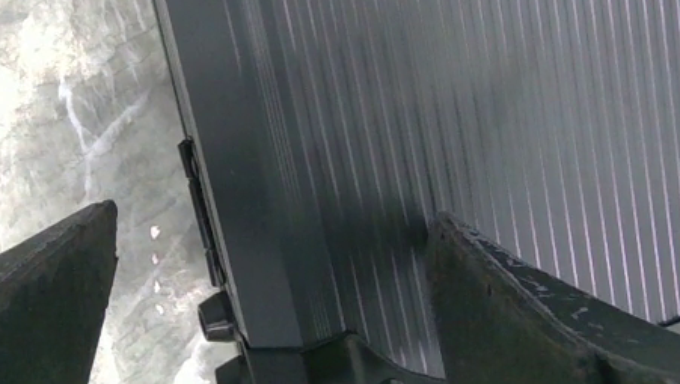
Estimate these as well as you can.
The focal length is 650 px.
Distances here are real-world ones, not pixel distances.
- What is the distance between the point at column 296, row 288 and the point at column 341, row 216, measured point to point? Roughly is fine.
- ~2 centimeters
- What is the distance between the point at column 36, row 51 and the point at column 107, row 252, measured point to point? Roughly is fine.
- ~10 centimeters
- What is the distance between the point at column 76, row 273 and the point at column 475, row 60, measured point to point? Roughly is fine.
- ~10 centimeters
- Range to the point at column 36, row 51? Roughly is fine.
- ~21 centimeters
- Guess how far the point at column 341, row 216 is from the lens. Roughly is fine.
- ~15 centimeters
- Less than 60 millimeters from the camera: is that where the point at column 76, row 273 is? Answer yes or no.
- No
